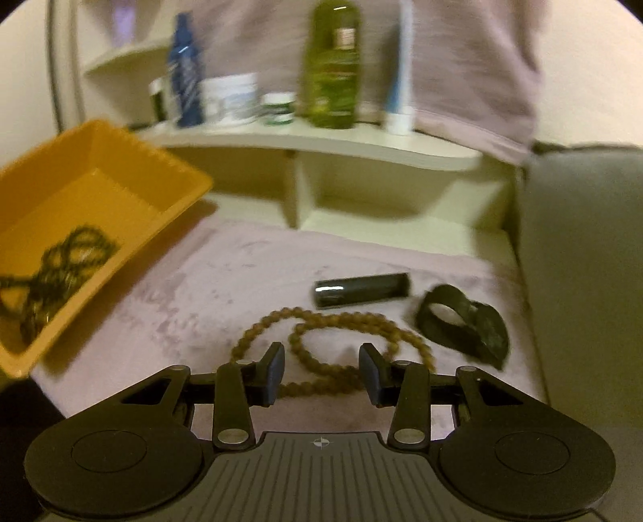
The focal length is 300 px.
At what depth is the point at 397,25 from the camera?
20.9cm

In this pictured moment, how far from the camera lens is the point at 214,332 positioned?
20.0cm

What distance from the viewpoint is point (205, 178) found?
29.4 cm

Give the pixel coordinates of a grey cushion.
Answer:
(583, 241)

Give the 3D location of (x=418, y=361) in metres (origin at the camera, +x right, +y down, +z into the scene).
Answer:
(0.065, 0.057, 0.183)

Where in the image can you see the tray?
[48,193]

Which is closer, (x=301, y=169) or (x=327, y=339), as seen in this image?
(x=327, y=339)

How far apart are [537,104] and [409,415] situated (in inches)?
12.60

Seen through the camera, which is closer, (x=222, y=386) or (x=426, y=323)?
(x=222, y=386)

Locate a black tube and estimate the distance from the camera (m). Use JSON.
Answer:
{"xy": [362, 290], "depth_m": 0.219}

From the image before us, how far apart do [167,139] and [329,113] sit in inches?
7.34

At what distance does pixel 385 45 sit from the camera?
226 millimetres

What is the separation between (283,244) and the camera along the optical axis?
280 mm

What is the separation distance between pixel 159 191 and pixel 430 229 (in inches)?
12.28

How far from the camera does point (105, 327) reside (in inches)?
7.65

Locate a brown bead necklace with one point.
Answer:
(322,325)

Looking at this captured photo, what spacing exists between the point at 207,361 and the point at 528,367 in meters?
0.22

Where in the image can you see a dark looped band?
(462, 325)

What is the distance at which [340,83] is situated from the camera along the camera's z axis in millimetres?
233

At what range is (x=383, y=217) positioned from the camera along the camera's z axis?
334 millimetres

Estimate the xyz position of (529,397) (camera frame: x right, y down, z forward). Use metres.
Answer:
(0.057, 0.033, 0.062)

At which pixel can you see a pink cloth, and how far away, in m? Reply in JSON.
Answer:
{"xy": [193, 289], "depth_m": 0.231}

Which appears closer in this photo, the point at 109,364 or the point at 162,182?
the point at 109,364
